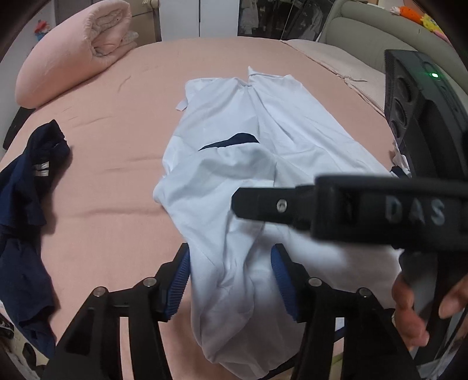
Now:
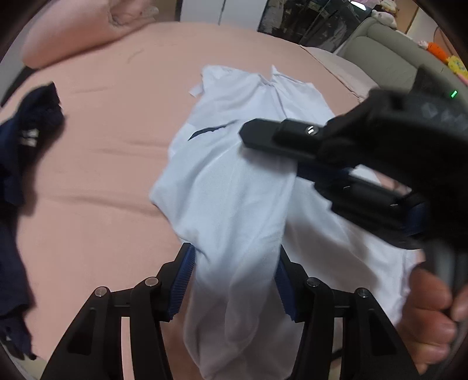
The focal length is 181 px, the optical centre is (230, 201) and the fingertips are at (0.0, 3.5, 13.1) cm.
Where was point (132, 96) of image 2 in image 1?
[127, 120]
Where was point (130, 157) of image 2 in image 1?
[132, 171]
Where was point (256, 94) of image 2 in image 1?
[235, 97]
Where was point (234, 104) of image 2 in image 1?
[214, 110]
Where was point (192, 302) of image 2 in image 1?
[194, 296]
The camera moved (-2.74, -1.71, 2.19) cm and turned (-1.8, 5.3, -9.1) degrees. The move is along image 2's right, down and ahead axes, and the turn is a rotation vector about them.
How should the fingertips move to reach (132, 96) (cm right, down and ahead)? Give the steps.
Same point in image 1: (127, 120)
Lens distortion: too large to triangulate
Depth by eye ≈ 21.7 cm
Right of the camera ≈ -15.4 cm
Down from the camera ≈ -16.5 cm
Offset = (right, down, depth) − fingertips = (-15.4, -16.5, 21.7) − (0.0, 3.5, 13.1) = (-15.4, -20.0, 8.6) cm
Between the fingers? no
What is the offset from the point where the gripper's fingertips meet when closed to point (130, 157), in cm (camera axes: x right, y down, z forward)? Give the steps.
Same point in image 1: (132, 171)
Lens distortion: large, but it has little effect on this depth
Corrected for the turn = (132, 171) rotated by (1.8, -5.3, 9.1) degrees = (115, 146)
Parallax in x = 115 − 130 = -15 px
Pixels from centre = 115 − 230 = -115 px
Depth = (focal length × move right − pixels from centre × move ahead) ÷ parallax = (181 × (-2.74) − (-115) × 2.19) ÷ (-15) = (-495.94 − (-251.85)) ÷ (-15) = -244.09 ÷ (-15) = 16.3 cm
Right of the camera ≈ -10.5 cm
Down from the camera ≈ -4.6 cm
Offset = (right, down, depth) − fingertips = (-10.5, -4.6, 16.3) − (0.0, 3.5, 13.1) = (-10.5, -8.1, 3.2) cm
Between the fingers? no
